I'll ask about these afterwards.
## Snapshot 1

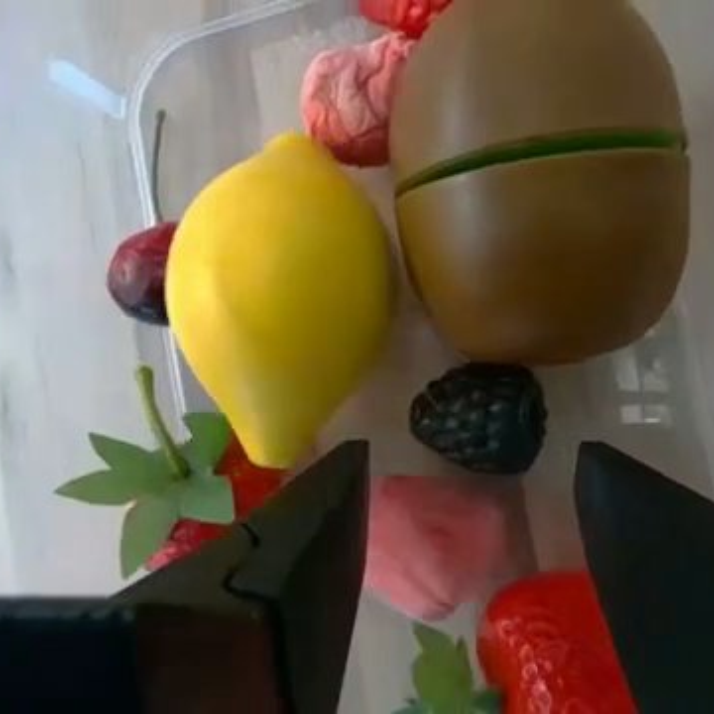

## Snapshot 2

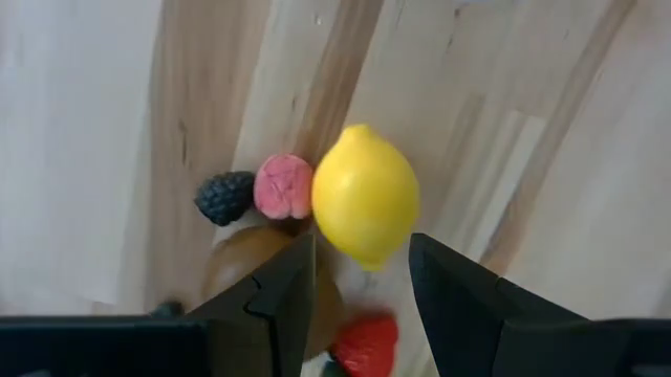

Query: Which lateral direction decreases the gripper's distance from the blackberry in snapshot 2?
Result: left
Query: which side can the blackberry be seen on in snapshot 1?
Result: right
